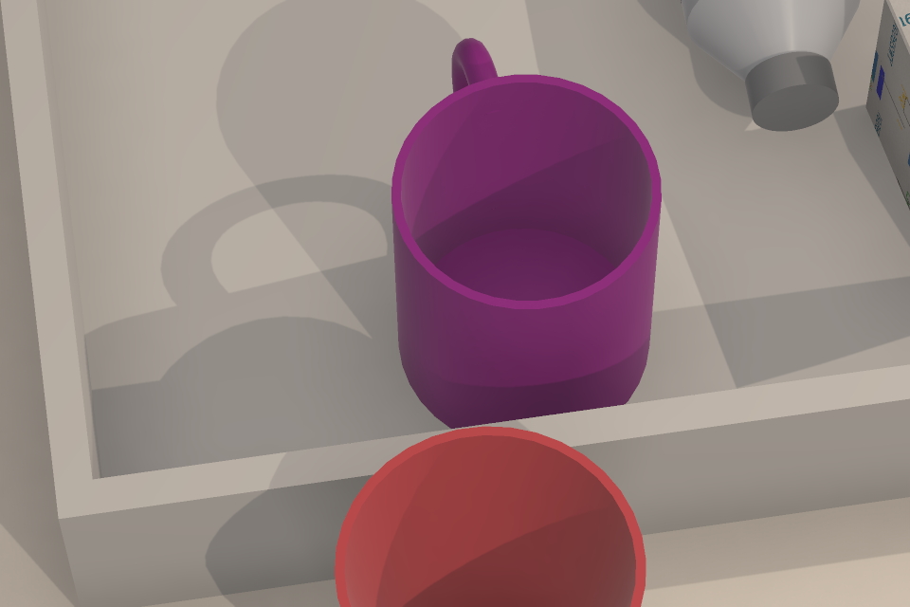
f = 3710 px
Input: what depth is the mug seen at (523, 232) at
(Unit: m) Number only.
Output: 1.3
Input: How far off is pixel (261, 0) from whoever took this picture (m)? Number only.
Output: 1.3
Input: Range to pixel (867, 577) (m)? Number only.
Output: 1.2
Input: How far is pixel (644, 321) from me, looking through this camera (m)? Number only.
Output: 1.2
